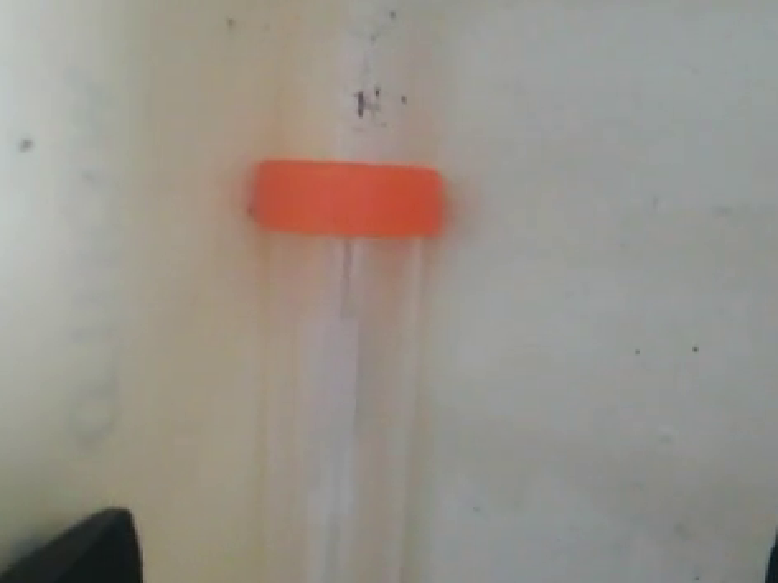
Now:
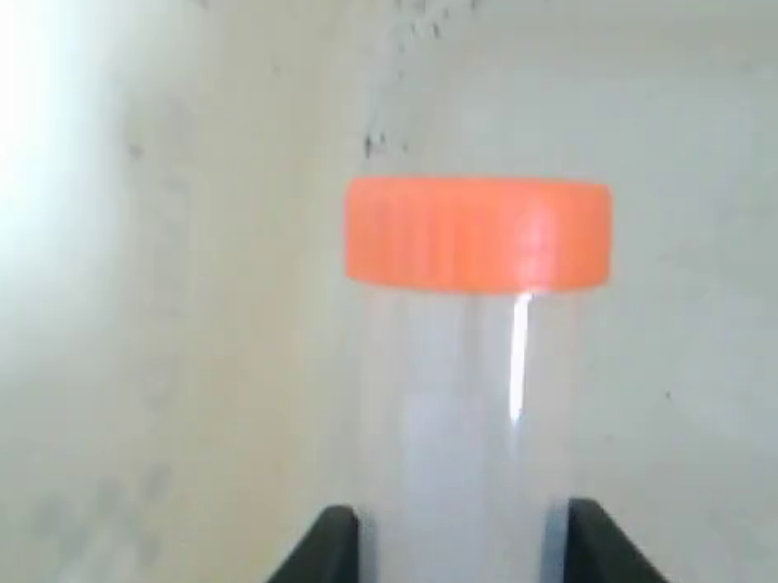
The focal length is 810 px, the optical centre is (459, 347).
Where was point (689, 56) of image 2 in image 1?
out of view
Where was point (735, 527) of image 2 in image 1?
out of view
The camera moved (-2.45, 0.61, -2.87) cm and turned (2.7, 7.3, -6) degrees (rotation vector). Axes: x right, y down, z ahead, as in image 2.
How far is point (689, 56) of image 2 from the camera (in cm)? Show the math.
Same point in image 1: out of view, so can't triangulate
Estimated depth ≈ 17.6 cm
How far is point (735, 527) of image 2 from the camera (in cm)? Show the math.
Same point in image 1: out of view, so can't triangulate
Estimated depth ≈ 18.3 cm
